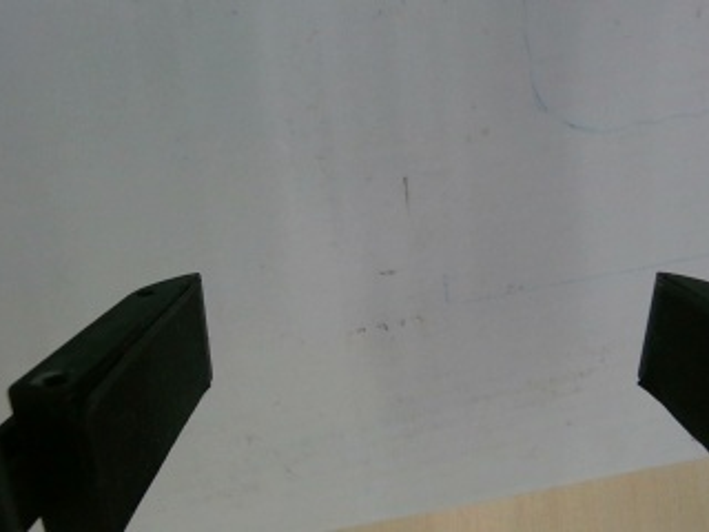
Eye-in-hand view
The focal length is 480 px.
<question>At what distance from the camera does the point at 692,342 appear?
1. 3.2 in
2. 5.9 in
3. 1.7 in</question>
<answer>1. 3.2 in</answer>
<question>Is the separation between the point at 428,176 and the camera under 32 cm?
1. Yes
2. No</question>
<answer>1. Yes</answer>
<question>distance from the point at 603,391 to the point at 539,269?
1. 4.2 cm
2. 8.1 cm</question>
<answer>2. 8.1 cm</answer>
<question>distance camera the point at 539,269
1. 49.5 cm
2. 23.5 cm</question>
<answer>2. 23.5 cm</answer>
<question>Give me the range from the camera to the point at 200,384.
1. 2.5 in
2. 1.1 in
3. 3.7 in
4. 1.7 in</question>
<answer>3. 3.7 in</answer>
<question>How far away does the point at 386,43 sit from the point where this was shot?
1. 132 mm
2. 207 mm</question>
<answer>2. 207 mm</answer>
